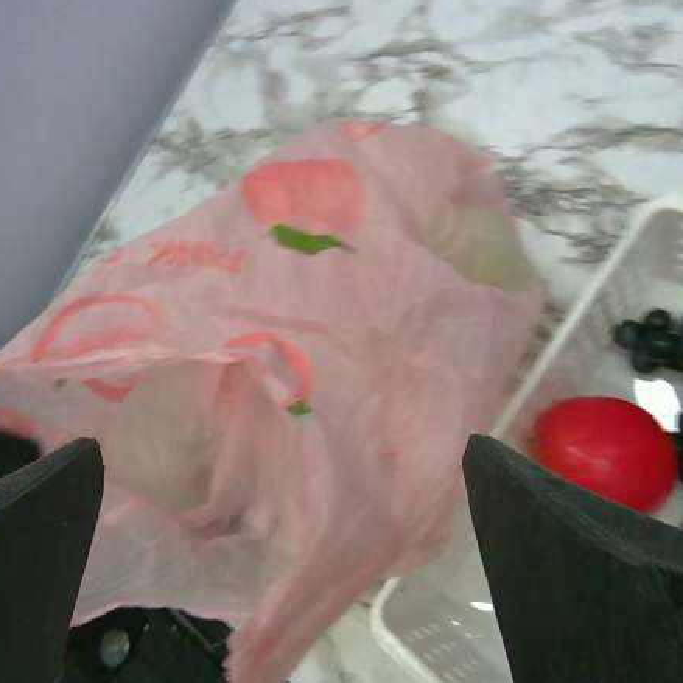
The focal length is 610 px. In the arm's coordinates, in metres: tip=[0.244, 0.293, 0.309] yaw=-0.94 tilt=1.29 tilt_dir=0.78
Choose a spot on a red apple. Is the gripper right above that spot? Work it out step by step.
Red apple: pixel (602, 450)
Where the gripper would land: (511, 549)
Error right in the image ≈ 0.065 m
Error up in the image ≈ 0.040 m
Image right, in the arm's axes = (cos(yaw), sin(yaw)) = (cos(-0.94), sin(-0.94)) = (0.590, -0.808)
Image up, in the arm's axes = (-sin(yaw), cos(yaw)) = (0.808, 0.590)
Move = error right × image right + error up × image up = 0.065 × (0.590, -0.808) + 0.040 × (0.808, 0.590) = (0.071, -0.029) m
New position = tip + move = (0.244, 0.293) + (0.071, -0.029) = (0.315, 0.264) m
Distance to move = √(0.071² + (-0.029)²) = 0.077 m
Lined up (within 0.02 m)? 0.077 ≥ 0.02, so no
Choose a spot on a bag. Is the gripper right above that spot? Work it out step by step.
Bag: pixel (273, 349)
Where the gripper would land: (511, 549)
Error right in the image ≈ -0.067 m
Error up in the image ≈ 0.084 m
Image right, in the arm's axes = (cos(yaw), sin(yaw)) = (cos(-0.94), sin(-0.94)) = (0.590, -0.808)
Image up, in the arm's axes = (-sin(yaw), cos(yaw)) = (0.808, 0.590)
Move = error right × image right + error up × image up = -0.067 × (0.590, -0.808) + 0.084 × (0.808, 0.590) = (0.028, 0.104) m
New position = tip + move = (0.244, 0.293) + (0.028, 0.104) = (0.272, 0.397) m
Distance to move = √(0.028² + 0.104²) = 0.108 m
Lined up (within 0.02 m)? 0.108 ≥ 0.02, so no
